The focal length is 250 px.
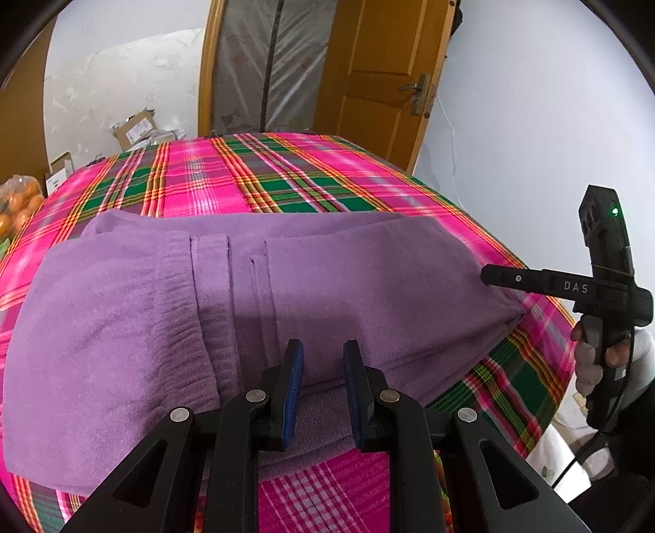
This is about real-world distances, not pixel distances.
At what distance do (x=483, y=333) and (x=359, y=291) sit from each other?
105 mm

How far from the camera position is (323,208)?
0.927ft

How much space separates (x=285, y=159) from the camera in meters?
0.41

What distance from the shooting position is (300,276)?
0.16 metres

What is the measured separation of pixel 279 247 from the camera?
0.18 m

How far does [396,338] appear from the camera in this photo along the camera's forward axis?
0.14 metres

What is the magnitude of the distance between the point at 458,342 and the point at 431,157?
1.11 metres

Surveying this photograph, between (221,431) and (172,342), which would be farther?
(172,342)

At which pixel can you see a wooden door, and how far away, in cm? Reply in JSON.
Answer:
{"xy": [380, 82], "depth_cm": 90.2}

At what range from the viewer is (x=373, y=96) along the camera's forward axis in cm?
97.7

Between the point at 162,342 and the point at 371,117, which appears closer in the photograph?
the point at 162,342

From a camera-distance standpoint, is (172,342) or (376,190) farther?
(376,190)

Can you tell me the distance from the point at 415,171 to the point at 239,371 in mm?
1266

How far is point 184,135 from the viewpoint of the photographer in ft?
3.07

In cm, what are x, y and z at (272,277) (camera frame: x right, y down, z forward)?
(-3.4, -0.2, 15.7)

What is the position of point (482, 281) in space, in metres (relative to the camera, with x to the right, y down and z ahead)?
(0.145, 0.000, 0.201)

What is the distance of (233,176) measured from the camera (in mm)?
321

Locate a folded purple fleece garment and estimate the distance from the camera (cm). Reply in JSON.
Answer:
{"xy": [163, 308], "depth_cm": 11.9}

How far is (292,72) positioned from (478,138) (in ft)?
4.22
